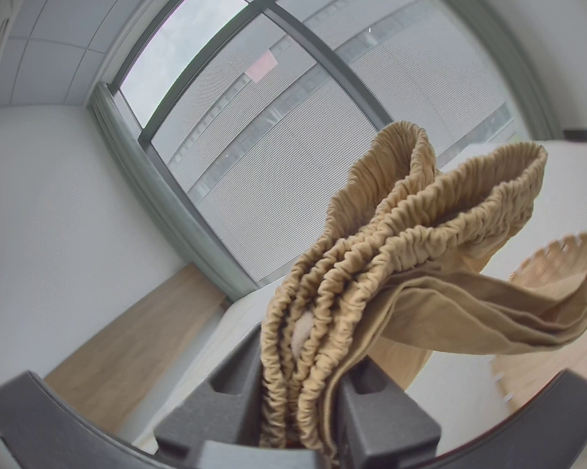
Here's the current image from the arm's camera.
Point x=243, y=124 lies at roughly 1027 mm from the camera.
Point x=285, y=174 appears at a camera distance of 1097 mm.
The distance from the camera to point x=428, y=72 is 697 mm.
